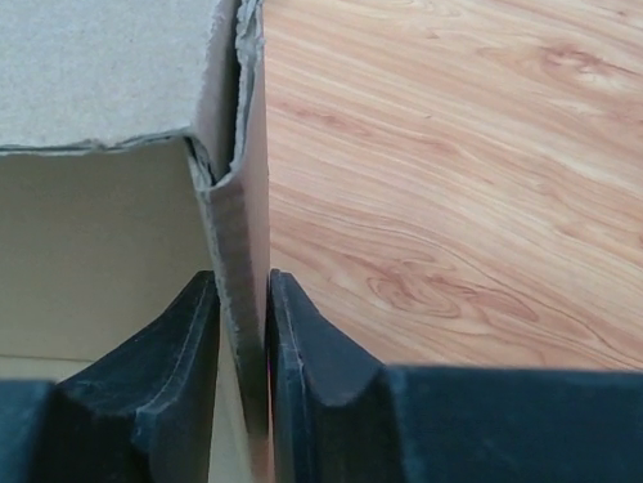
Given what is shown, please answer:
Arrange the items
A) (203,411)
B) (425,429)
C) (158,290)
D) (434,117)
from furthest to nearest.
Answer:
(434,117) → (158,290) → (203,411) → (425,429)

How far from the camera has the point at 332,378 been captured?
0.266 feet

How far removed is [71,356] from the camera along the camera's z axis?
8.94 inches

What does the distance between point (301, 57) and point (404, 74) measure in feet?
0.209

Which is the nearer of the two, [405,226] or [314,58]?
[405,226]

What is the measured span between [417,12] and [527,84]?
8.5 cm

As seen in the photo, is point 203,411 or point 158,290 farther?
point 158,290

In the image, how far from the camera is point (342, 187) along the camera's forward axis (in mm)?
304

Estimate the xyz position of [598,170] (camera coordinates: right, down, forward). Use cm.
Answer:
(15.2, -4.0, 32.8)

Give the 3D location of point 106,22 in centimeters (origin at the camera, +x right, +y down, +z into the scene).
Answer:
(-4.5, -4.5, 10.8)

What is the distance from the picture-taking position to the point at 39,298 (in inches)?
7.44

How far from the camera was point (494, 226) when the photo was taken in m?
0.305

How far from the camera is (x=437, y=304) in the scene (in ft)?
0.924

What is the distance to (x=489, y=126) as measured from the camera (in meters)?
0.334

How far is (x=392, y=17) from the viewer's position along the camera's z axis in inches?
14.36

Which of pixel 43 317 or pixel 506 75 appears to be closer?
pixel 43 317

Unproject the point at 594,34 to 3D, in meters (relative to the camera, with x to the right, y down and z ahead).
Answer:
(0.173, -0.133, 0.376)

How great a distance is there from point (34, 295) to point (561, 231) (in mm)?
259

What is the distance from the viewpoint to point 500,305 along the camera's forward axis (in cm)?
28.5

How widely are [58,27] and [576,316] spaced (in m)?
0.266

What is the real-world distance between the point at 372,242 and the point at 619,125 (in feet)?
0.556

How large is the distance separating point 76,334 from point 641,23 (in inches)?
15.44

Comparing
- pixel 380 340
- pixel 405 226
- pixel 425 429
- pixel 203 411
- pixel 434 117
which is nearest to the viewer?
pixel 425 429
